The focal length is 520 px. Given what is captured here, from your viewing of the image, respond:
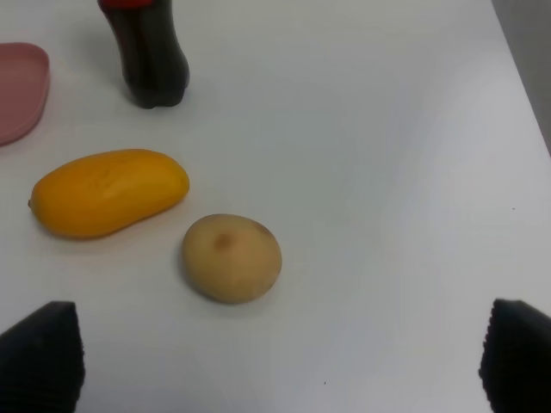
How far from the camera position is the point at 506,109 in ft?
1.730

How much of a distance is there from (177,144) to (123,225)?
11.2 centimetres

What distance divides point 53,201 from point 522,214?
0.376 m

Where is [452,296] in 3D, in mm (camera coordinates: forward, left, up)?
(398, -132, -67)

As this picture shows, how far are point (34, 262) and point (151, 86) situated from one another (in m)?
0.188

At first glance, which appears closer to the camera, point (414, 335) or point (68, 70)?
point (414, 335)

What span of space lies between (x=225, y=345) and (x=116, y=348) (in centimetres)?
7.7

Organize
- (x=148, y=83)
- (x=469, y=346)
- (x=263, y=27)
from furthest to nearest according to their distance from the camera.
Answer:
(x=263, y=27) → (x=148, y=83) → (x=469, y=346)

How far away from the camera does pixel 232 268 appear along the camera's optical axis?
36.9 centimetres

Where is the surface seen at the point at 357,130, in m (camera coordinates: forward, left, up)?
(0.511, -0.078, 0.075)

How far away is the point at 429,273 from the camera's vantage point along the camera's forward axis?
1.346 ft

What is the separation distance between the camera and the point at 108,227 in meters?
0.411

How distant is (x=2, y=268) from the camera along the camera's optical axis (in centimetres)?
41.5

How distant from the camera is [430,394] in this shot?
352 millimetres

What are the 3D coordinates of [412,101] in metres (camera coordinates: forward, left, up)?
(0.537, -0.138, 0.108)

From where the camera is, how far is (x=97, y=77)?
1.825ft

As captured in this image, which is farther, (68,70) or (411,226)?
(68,70)

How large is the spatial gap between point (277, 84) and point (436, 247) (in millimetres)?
243

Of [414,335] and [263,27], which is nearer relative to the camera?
[414,335]

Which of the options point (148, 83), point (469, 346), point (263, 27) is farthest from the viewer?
point (263, 27)

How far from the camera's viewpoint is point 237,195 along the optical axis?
0.461 m

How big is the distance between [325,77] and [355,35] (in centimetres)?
8.5

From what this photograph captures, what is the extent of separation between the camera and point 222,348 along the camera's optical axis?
374 millimetres
